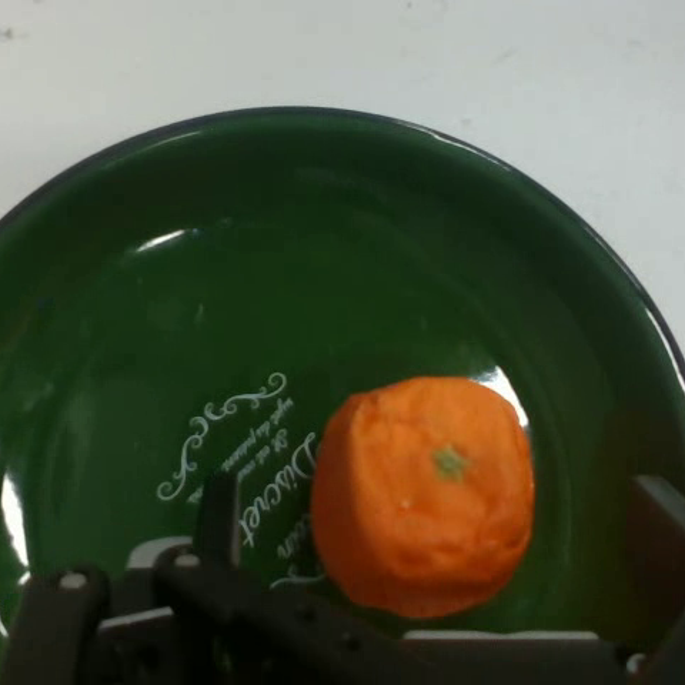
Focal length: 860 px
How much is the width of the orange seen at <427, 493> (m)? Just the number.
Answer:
0.060
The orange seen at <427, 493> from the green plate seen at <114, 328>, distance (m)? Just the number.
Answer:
0.111
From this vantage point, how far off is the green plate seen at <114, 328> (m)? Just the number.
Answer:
0.269
